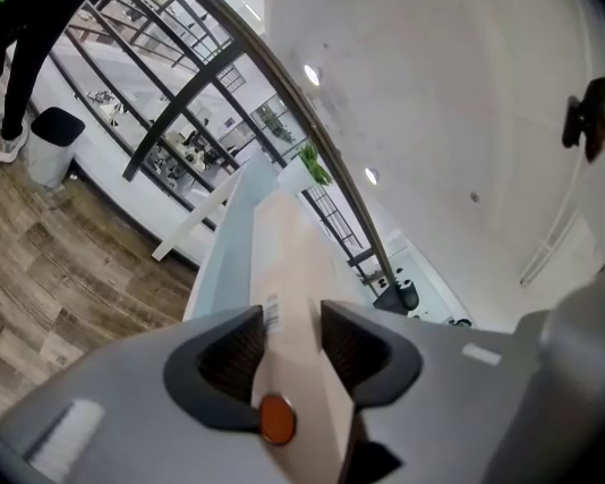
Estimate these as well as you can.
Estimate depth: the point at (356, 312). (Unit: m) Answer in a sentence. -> It's roughly 0.1 meters from the lens.
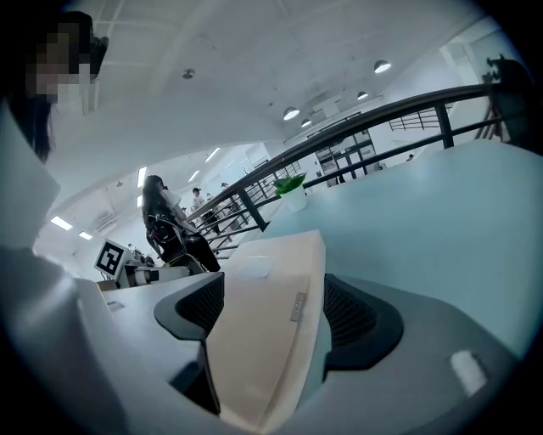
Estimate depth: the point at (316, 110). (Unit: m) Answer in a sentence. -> It's roughly 4.4 meters from the lens.
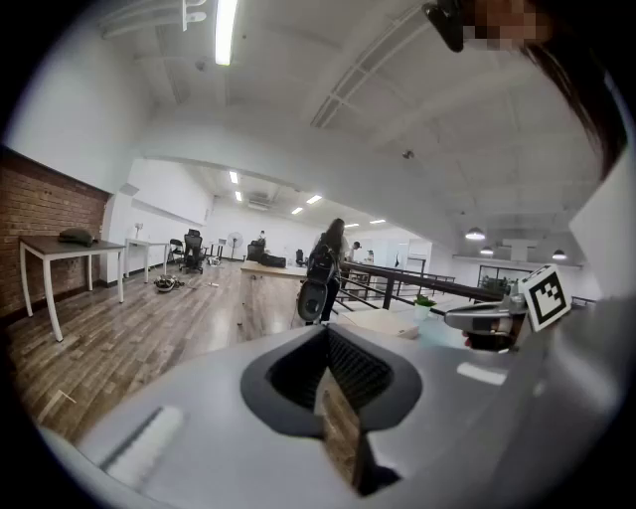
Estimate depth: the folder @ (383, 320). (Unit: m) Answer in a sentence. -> It's roughly 0.6 meters from the lens.
